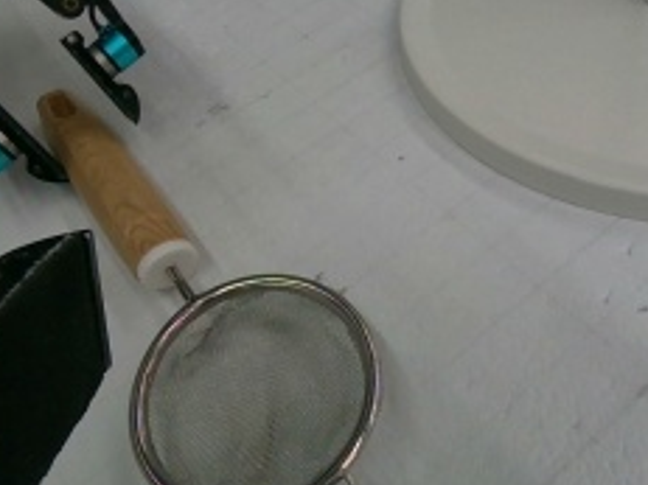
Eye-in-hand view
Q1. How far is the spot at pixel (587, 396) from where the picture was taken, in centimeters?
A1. It's roughly 16.1 centimeters from the lens.

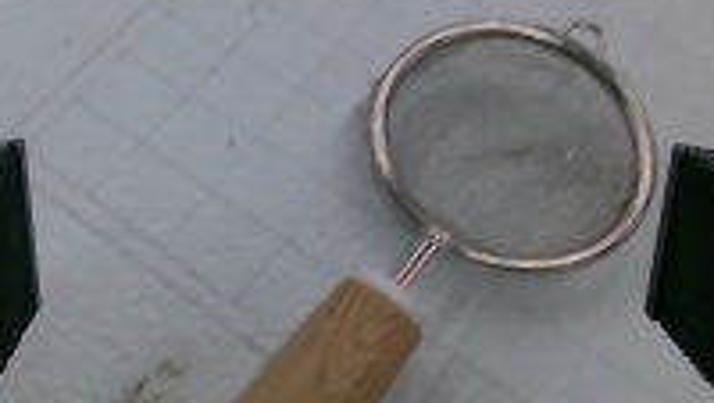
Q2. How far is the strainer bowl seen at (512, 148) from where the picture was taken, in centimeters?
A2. It's roughly 21.4 centimeters from the lens.

